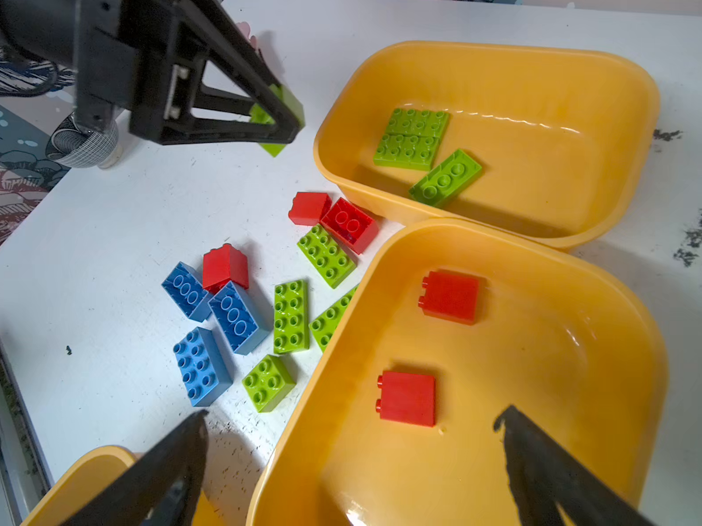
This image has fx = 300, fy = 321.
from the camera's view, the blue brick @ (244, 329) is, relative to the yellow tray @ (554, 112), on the left.
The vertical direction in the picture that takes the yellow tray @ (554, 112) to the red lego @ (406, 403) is down.
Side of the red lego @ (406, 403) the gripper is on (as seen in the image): left
